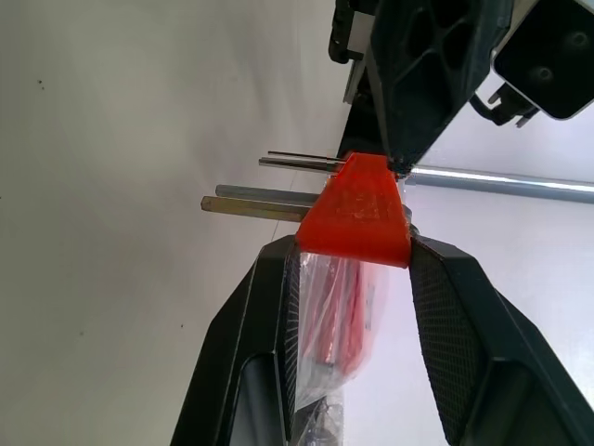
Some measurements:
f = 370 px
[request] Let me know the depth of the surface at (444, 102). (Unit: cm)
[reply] approximately 8.3 cm
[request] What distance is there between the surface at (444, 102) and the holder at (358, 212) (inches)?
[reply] approximately 1.3 in
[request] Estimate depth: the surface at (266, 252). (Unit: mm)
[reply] approximately 88 mm
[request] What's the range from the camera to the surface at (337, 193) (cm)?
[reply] approximately 10.7 cm
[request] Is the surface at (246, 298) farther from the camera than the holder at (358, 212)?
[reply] no
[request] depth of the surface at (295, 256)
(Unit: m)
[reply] approximately 0.091 m
